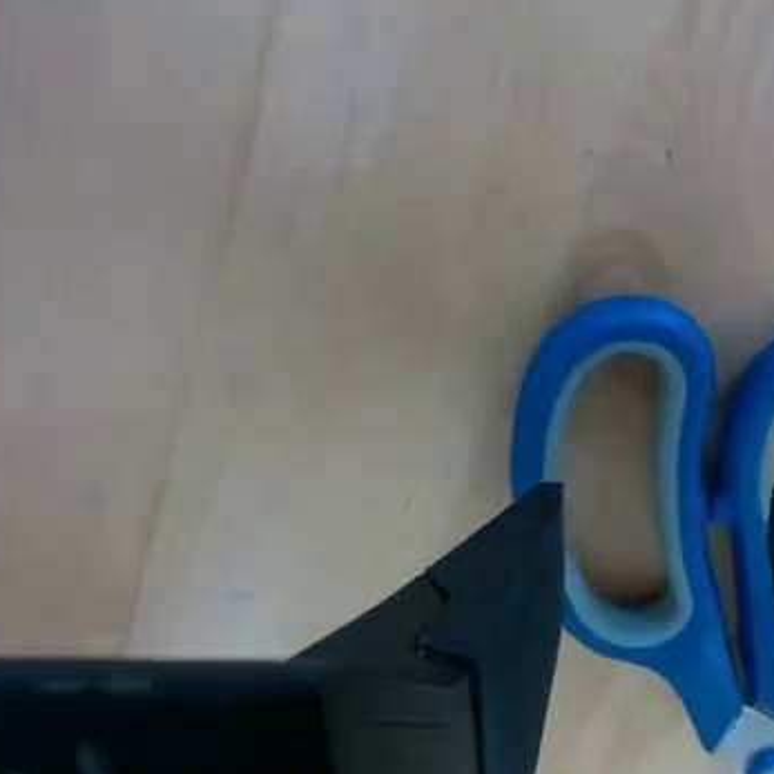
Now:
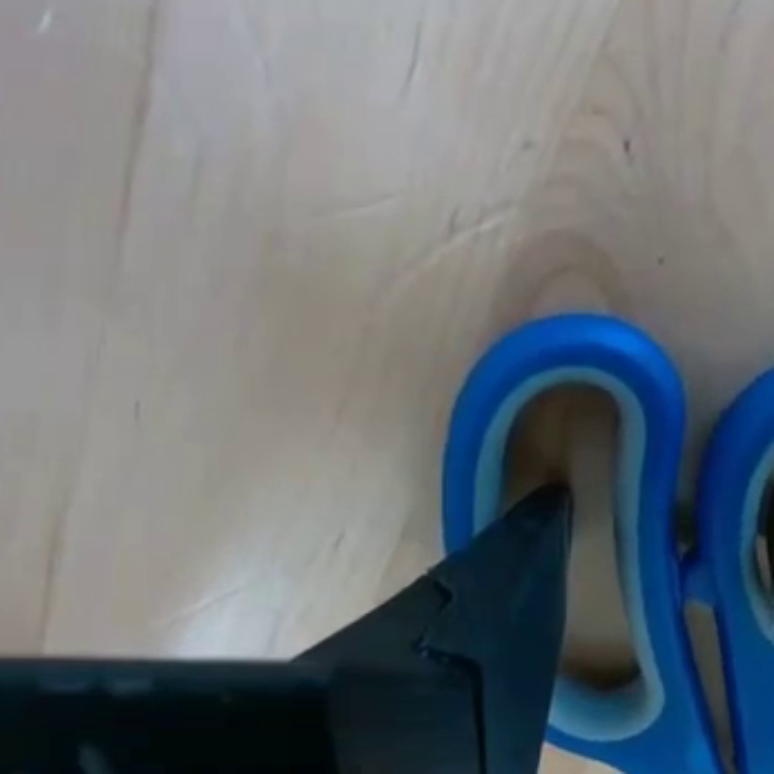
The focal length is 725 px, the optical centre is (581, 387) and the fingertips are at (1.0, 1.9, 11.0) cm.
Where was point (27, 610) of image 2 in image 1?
[123, 578]
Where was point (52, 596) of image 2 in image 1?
[146, 566]
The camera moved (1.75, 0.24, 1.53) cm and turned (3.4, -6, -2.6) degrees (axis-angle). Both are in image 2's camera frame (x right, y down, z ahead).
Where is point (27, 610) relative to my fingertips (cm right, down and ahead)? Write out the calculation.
In image 1: (123, 578)
Lens distortion: small
With the camera's turn undone = (123, 578) rotated by (-3.4, 6, 2.6) degrees = (208, 594)
Disparity in x = 208 − 27 = 181 px
Pixels from centre = 208 − 581 = -373 px
Depth = (focal length × move right − pixels from centre × move ahead) ÷ disparity = (725 × 1.75 − (-373) × 1.53) ÷ 181 = (1268.75 − (-570.69)) ÷ 181 = 1839.44 ÷ 181 = 10.2 cm
Right of the camera = (x − centre x) × depth ÷ focal length = (27 − 581) × 10.2 ÷ 725 = -7.8 cm
Down from the camera = (y − centre y) × depth ÷ focal length = (610 − 387) × 10.2 ÷ 725 = 3.1 cm
Offset = (right, down, depth) − fingertips = (-7.8, 3.1, 10.2) − (1.0, 1.9, 11.0) = (-8.8, 1.2, -0.8) cm
Between the fingers? no
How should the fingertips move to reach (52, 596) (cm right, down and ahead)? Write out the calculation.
In image 1: (146, 566)
Lens distortion: small
With the camera's turn undone = (146, 566) rotated by (-3.4, 6, 2.6) degrees = (230, 583)
Disparity in x = 230 − 52 = 178 px
Pixels from centre = 230 − 581 = -351 px
Depth = (focal length × move right − pixels from centre × move ahead) ÷ disparity = (725 × 1.75 − (-351) × 1.53) ÷ 178 = (1268.75 − (-537.03)) ÷ 178 = 1805.78 ÷ 178 = 10.1 cm
Right of the camera ≈ -7.5 cm
Down from the camera ≈ 3.0 cm
Offset = (right, down, depth) − fingertips = (-7.5, 3.0, 10.1) − (1.0, 1.9, 11.0) = (-8.5, 1.1, -0.9) cm
Between the fingers? no
